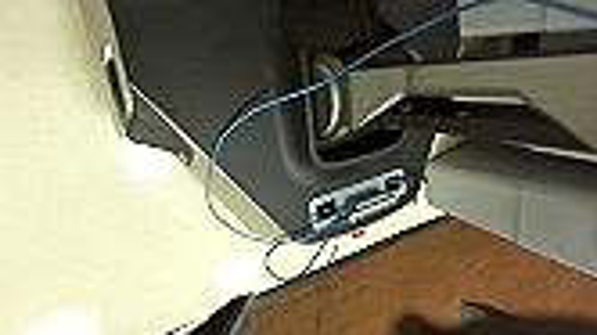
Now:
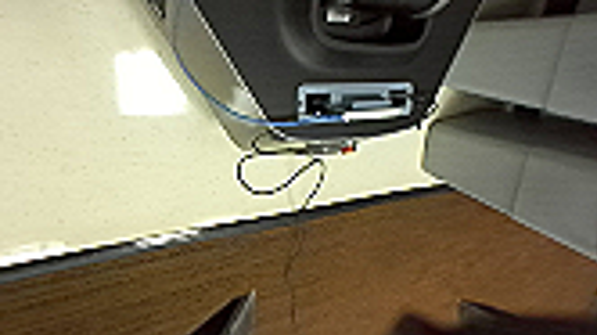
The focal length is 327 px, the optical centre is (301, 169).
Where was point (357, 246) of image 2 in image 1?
[380, 287]
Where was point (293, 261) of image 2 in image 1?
[323, 313]
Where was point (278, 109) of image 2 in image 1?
[295, 224]
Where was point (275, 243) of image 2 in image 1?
[303, 301]
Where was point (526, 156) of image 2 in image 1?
[520, 189]
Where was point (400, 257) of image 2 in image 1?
[423, 287]
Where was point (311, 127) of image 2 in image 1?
[325, 232]
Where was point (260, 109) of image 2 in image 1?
[282, 230]
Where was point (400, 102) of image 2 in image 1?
[396, 186]
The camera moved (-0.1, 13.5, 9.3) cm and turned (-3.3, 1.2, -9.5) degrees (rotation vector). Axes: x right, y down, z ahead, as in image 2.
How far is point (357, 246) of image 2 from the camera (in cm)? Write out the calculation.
Match in image 1: (380, 287)
Lens distortion: small
Without the rotation = (380, 287) rotated by (3.3, -1.2, 9.5) degrees = (353, 276)
Disparity in y = 276 - 246 = 30 px
Pixels from centre = 276 - 169 = 107 px
Depth = (focal length × move down - pixels from centre × move ahead) / disparity = (327 × 13.5 - 107 × 9.3) / 30 = (4414.5 - 995.1) / 30 = 3419.4 / 30 = 114.0 cm
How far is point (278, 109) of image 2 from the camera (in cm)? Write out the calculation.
Match in image 1: (295, 224)
Lens distortion: small
Without the rotation = (295, 224) rotated by (3.3, -1.2, 9.5) degrees = (281, 203)
Disparity in y = 203 - 109 = 94 px
Pixels from centre = 203 - 169 = 34 px
Depth = (focal length × move down - pixels from centre × move ahead) / disparity = (327 × 13.5 - 34 × 9.3) / 94 = (4414.5 - 316.2) / 94 = 4098.3 / 94 = 43.6 cm
